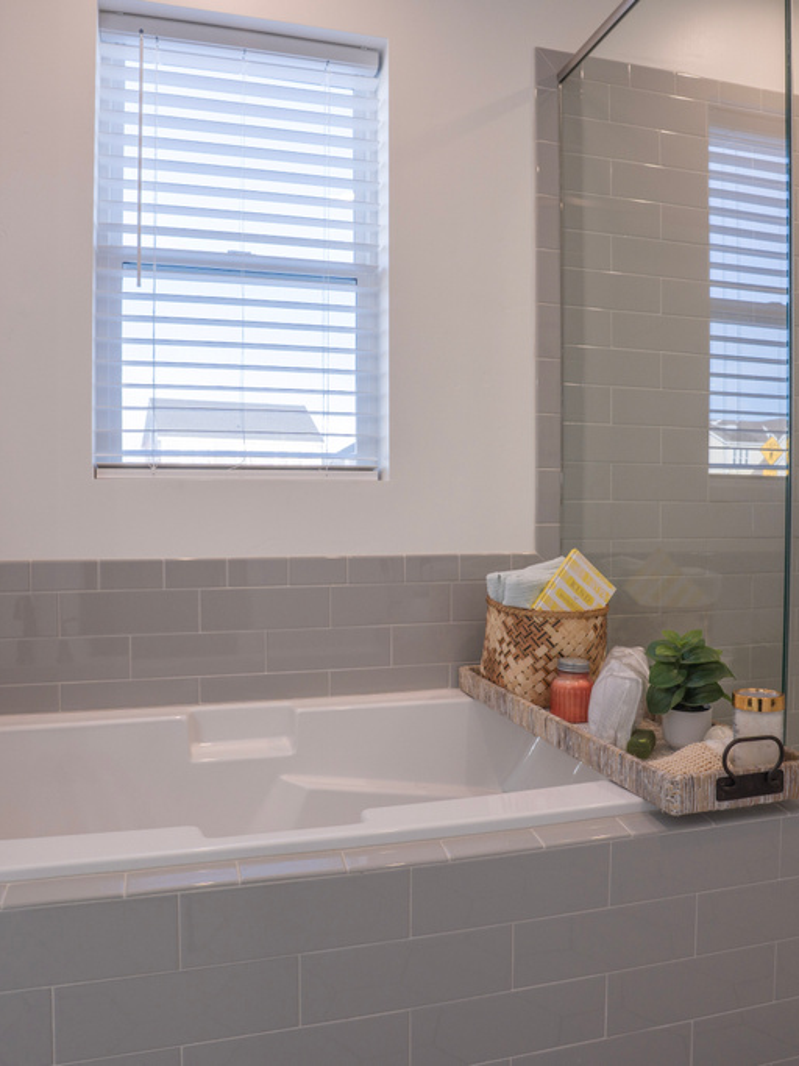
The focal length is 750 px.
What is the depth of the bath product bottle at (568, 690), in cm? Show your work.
Edge pixels: (575, 657), (566, 721)
Real size ~ 13.9 cm
Size in the image = sqrt((575 - 566)**2 + (721 - 657)**2) = 65 px
Distance = focal length * real size / size in the image = 750 * 13.9 / 65 = 160.4 cm
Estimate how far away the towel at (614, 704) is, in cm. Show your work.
Edge pixels: (628, 647), (608, 744)
Real size ~ 19.5 cm
Size in the image = sqrt((628 - 608)**2 + (744 - 647)**2) = 99 px
Distance = focal length * real size / size in the image = 750 * 19.5 / 99 = 147.7 cm
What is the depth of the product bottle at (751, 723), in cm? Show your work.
Edge pixels: (760, 688), (754, 772)
Real size ~ 14.7 cm
Size in the image = sqrt((760 - 754)**2 + (772 - 688)**2) = 84 px
Distance = focal length * real size / size in the image = 750 * 14.7 / 84 = 131.2 cm
